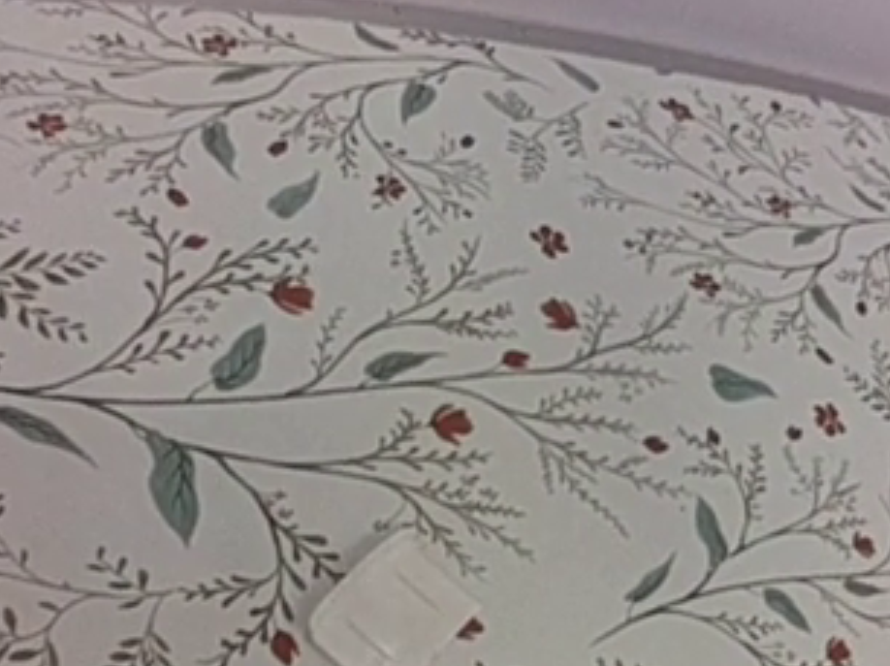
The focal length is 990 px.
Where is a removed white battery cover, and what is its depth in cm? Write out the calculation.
Position in the image: (397, 606)
Opposite edges: (349, 572), (435, 659)
Size in pixels = sqrt((435 - 349)^2 + (659 - 572)^2) = 122 px
Physical size: about 3.7 cm
Distance = focal length * physical size / size in pixels = 990 * 3.7 / 122 = 30.0 cm
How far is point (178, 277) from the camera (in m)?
0.33
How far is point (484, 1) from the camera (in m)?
0.49
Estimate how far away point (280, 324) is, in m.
0.34
